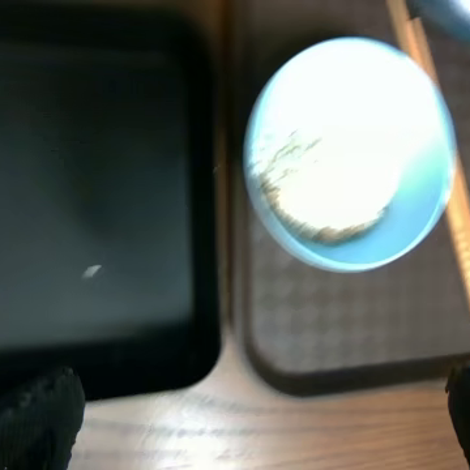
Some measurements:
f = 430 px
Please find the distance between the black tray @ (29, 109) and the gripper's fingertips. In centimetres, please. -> 19.9 centimeters
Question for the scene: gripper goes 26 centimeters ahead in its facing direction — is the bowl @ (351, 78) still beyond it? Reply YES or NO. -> NO
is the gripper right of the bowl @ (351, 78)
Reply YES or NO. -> NO
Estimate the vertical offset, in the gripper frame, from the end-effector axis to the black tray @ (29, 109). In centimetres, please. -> up by 3.5 centimeters
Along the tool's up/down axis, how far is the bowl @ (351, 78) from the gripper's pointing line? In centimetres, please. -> up by 4.7 centimeters
